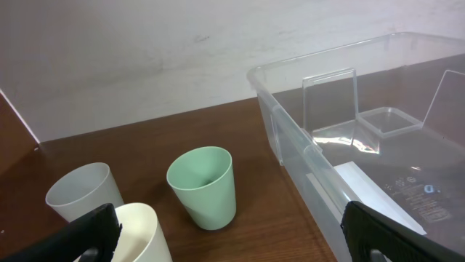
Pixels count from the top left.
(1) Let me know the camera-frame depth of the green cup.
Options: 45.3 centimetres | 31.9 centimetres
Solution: 31.9 centimetres
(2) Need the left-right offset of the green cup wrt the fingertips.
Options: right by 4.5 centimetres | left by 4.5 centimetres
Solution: left by 4.5 centimetres
